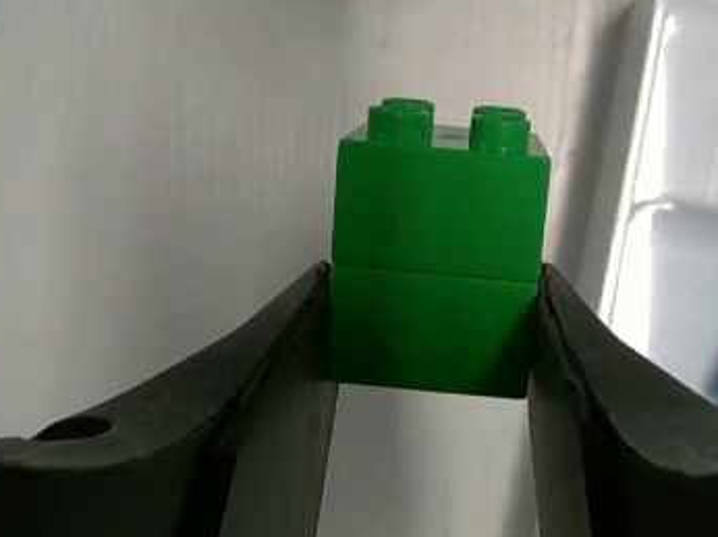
Query: Camera distance of point <117, 384>? Tell me briefly.
Result: Point <117, 384> sits 286 mm from the camera.
Query: For my depth test, please say which of point <434, 247> and point <84, 291> is the farther object. Tell me briefly.
Result: Comparing how far point <434, 247> and point <84, 291> are from the camera, the farther is point <84, 291>.
Query: Estimate, in the real 3D scene, the distance from point <546, 123> to point <434, 247>. Tell me briefly.
Result: The actual distance between point <546, 123> and point <434, 247> is close to 159 mm.
